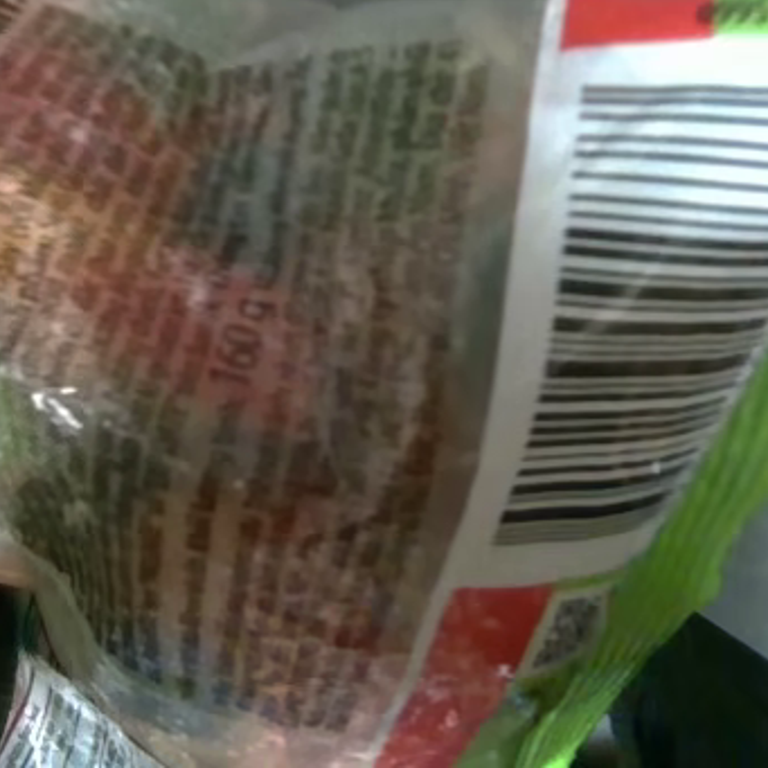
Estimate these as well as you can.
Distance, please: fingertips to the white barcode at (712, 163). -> 0.071 m
